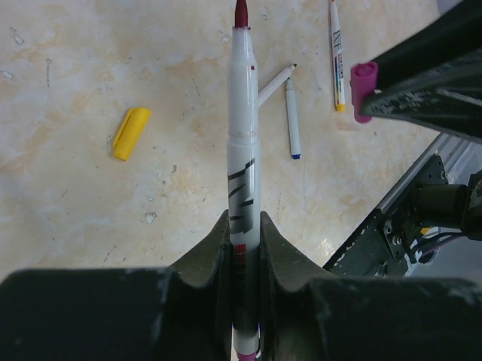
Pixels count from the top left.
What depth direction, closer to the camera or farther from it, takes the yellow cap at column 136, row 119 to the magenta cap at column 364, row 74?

closer

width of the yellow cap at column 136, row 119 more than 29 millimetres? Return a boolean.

False

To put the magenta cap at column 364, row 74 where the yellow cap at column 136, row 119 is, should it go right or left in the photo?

left

